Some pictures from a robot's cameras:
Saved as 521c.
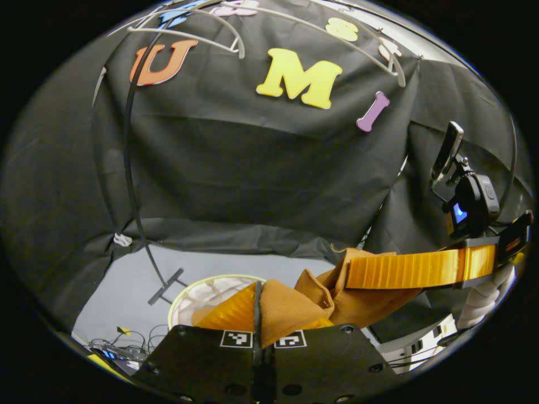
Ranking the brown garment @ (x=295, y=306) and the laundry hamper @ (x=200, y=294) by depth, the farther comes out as the laundry hamper.
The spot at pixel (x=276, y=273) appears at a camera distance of 38.9 inches.
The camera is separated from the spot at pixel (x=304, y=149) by 30.9 inches.
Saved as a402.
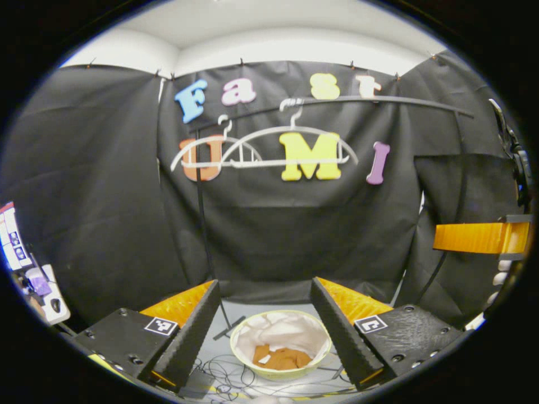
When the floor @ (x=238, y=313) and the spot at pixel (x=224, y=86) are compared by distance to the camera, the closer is the spot at pixel (x=224, y=86).
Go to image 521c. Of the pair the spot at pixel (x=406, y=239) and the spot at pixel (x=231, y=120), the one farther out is the spot at pixel (x=406, y=239).
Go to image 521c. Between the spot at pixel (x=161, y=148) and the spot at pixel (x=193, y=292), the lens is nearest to the spot at pixel (x=193, y=292).
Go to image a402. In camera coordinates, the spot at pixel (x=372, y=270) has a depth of 40.0 inches.
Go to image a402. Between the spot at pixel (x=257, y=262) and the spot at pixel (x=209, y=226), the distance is 15.8 inches.
